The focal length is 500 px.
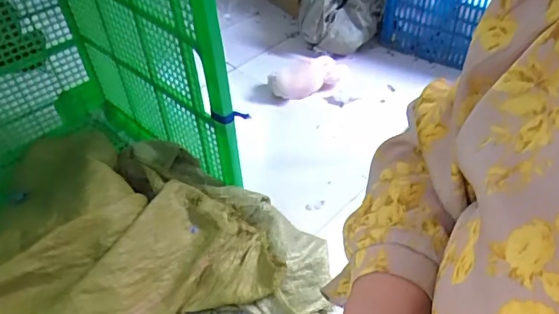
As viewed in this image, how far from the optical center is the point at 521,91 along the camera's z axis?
0.770 feet

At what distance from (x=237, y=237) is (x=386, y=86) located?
2.423ft

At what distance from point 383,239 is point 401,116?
1220 mm

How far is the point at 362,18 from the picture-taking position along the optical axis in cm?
154.0

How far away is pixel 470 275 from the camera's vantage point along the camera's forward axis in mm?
225

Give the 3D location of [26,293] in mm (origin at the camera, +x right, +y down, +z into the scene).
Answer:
(-440, 241, 916)

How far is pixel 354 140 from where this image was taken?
139.0cm

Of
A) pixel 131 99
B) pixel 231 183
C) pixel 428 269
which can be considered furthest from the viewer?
pixel 131 99

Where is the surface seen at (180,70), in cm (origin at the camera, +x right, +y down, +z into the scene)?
(-18.8, -16.5, 99.3)

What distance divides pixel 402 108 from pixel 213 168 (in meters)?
0.656

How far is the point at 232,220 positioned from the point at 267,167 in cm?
39.1

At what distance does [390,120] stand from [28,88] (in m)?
0.953

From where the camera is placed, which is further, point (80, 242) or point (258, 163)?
point (258, 163)

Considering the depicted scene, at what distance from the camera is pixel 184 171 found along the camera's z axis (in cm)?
114.9

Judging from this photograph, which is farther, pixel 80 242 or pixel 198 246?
pixel 198 246

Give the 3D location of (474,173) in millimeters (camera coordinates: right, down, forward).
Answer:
(96, 8, 234)

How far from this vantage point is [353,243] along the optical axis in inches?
12.78

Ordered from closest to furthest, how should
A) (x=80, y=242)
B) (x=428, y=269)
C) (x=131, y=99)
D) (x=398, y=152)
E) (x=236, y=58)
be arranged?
(x=428, y=269), (x=398, y=152), (x=80, y=242), (x=131, y=99), (x=236, y=58)

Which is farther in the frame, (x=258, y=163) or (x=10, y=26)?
(x=258, y=163)

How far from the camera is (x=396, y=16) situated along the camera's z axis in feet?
5.219

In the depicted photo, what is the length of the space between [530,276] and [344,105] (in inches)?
50.08

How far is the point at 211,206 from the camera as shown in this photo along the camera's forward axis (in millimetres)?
1042

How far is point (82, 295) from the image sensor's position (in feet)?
2.906
